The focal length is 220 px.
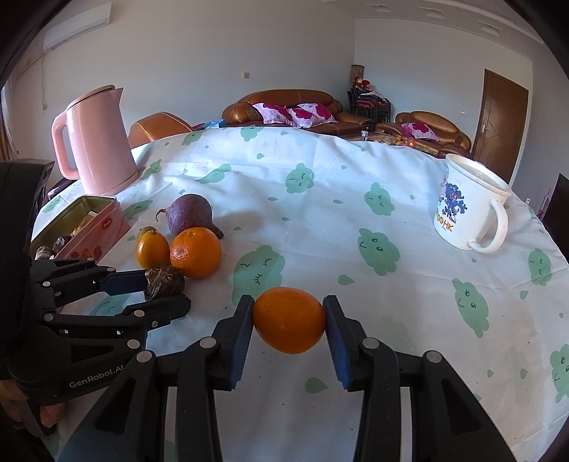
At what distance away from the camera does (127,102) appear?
56.68 inches

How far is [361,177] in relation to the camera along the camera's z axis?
0.996 feet

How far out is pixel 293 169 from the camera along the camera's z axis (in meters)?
0.334

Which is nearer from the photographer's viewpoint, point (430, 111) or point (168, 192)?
point (168, 192)

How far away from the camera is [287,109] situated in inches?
89.91

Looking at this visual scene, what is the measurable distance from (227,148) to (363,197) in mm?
255

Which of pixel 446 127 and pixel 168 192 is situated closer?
pixel 168 192

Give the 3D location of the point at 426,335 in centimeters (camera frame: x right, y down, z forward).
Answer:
(10.9, 7.1, 13.5)

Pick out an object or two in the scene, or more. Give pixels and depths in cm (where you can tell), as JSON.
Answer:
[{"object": "pink kettle", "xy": [97, 142]}, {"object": "white printed mug", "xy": [466, 206], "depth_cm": 18.0}]

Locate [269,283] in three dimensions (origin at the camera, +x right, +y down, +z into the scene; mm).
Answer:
(-15, 31, 178)

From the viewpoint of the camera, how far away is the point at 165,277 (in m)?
0.144

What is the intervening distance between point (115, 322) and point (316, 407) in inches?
4.96

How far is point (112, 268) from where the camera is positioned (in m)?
0.134

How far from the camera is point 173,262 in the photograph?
0.167 m

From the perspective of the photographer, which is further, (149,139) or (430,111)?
(430,111)

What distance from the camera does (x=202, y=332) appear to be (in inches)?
5.61

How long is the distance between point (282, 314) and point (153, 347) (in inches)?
4.36

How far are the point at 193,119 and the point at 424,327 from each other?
2.765m
